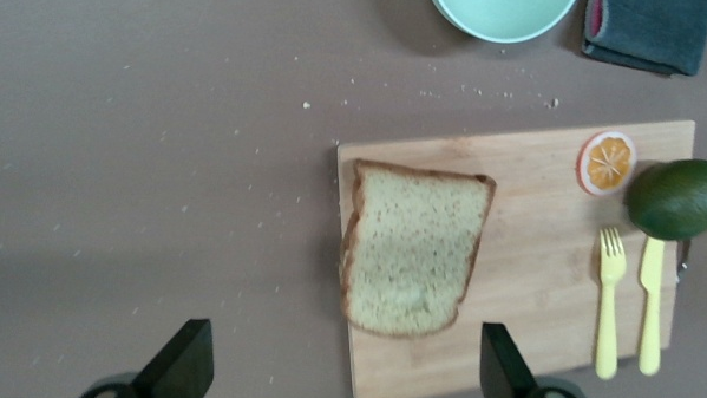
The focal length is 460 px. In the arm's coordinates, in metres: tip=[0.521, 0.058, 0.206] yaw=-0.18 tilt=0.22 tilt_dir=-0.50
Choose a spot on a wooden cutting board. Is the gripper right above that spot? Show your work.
Wooden cutting board: pixel (532, 319)
Where the gripper would land: (310, 194)
Offset right in the picture ≈ 0.199 m
Offset up in the picture ≈ -0.129 m
Picture right, in the arm's axes = (cos(yaw), sin(yaw)) = (cos(-0.18), sin(-0.18)) = (0.984, -0.179)
Picture up, in the arm's axes = (-sin(yaw), cos(yaw)) = (0.179, 0.984)
Move = offset right × picture right + offset up × picture up = 0.199 × (0.984, -0.179) + (-0.129) × (0.179, 0.984) = (0.173, -0.163) m
Target = tip + move = (0.521, 0.058) + (0.173, -0.163) = (0.694, -0.105) m
Distance to move = √(0.173² + (-0.163)²) = 0.238 m
Lined up (within 0.02 m)? 0.238 ≥ 0.02, so no
